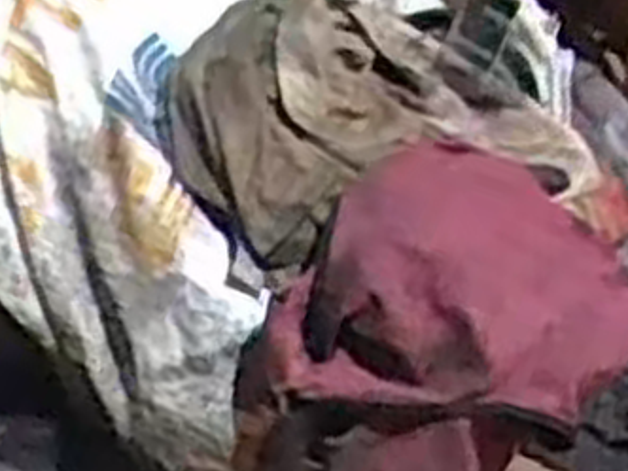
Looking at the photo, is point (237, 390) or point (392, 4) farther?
point (392, 4)

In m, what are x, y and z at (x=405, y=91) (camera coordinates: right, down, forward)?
(0.062, -0.098, 1.029)

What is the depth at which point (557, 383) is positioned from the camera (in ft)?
2.953

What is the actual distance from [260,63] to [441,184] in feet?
0.504

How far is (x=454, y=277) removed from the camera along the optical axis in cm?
90.3

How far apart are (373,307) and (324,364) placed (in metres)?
0.046

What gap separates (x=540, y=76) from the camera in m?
1.095

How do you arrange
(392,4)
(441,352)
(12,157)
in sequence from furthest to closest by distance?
(392,4) > (12,157) > (441,352)

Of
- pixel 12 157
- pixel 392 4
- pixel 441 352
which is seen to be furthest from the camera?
pixel 392 4

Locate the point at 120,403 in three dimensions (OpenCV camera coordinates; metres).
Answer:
(-0.126, 0.110, 1.000)

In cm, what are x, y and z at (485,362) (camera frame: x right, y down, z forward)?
(10.2, 7.6, 89.8)

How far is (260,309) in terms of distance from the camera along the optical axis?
37.52 inches

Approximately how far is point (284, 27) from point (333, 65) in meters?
0.040

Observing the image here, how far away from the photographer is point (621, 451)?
3.788 feet

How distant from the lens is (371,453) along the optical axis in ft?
3.037

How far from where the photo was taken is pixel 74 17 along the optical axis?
102.4 centimetres

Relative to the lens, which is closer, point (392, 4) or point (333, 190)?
point (333, 190)

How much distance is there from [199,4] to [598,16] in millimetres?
539

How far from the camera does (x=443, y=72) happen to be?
3.504ft

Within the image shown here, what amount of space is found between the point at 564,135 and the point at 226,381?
32.1 centimetres

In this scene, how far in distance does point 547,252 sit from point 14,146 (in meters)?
0.349

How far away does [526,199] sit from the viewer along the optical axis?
0.942m
